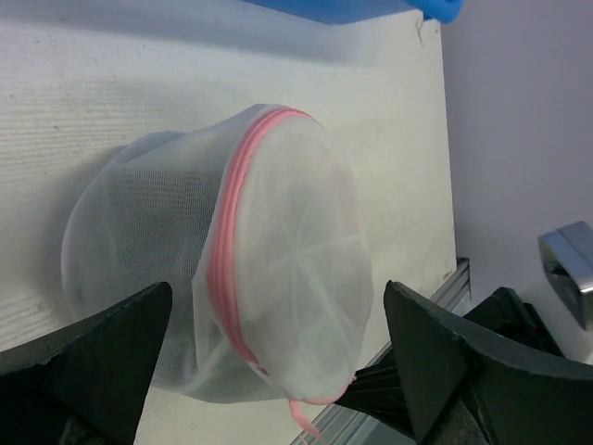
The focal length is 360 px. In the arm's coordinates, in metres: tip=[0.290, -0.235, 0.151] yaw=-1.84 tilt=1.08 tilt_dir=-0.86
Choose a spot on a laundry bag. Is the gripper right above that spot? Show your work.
Laundry bag: at (235, 212)
Where the gripper would land: (265, 282)
Gap right in the picture ≈ -0.016 m
Gap up in the picture ≈ 0.030 m
Picture right, in the arm's axes = (cos(yaw), sin(yaw)) = (cos(-1.84), sin(-1.84)) = (-0.266, -0.964)
Picture up, in the arm's axes = (-sin(yaw), cos(yaw)) = (0.964, -0.266)
Move = gap right × picture right + gap up × picture up = -0.016 × (-0.266, -0.964) + 0.030 × (0.964, -0.266) = (0.033, 0.007) m
New position = tip + move = (0.290, -0.235) + (0.033, 0.007) = (0.323, -0.228) m
Distance to move = √(0.033² + 0.007²) = 0.034 m
Lined up (within 0.02 m)? 0.034 ≥ 0.02, so no
